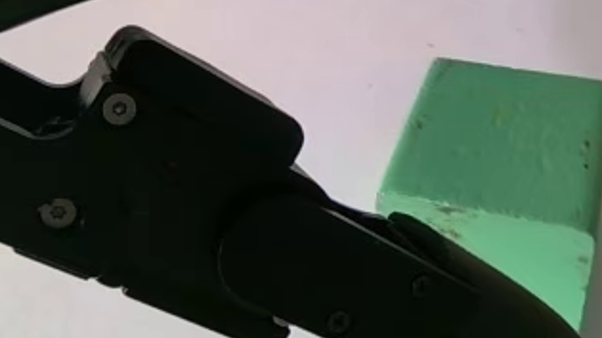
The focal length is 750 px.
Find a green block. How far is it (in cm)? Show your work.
Position in the image: (503, 191)
Edges: (385, 175), (601, 206)
Apparent size = sqrt((601 - 385)^2 + (206 - 175)^2) = 218 px
Real size: about 4.5 cm
Depth = focal length * real size / apparent size = 750 * 4.5 / 218 = 15.5 cm
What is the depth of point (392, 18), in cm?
28.8
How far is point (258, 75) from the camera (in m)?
0.271
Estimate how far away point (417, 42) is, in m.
0.275
